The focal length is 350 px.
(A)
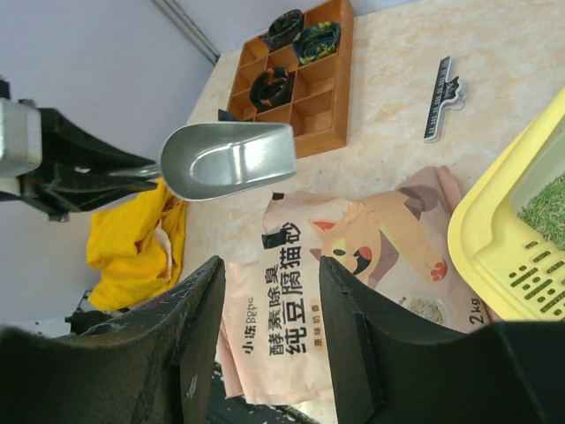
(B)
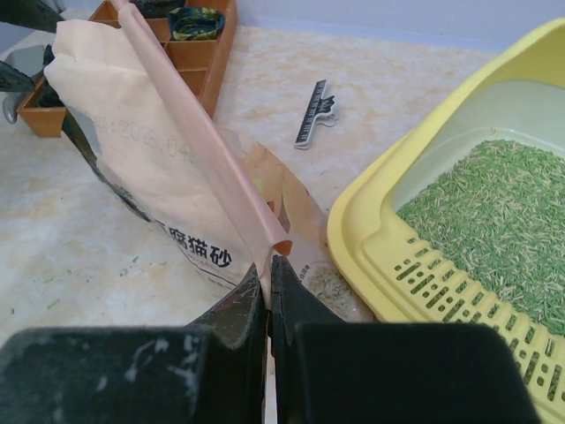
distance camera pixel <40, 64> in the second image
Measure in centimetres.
57.1 centimeters
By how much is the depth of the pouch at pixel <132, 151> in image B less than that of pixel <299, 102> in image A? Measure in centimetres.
45.3 centimeters
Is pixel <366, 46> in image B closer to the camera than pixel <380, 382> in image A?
no
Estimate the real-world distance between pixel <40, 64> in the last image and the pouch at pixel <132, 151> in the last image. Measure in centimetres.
57.8 centimeters
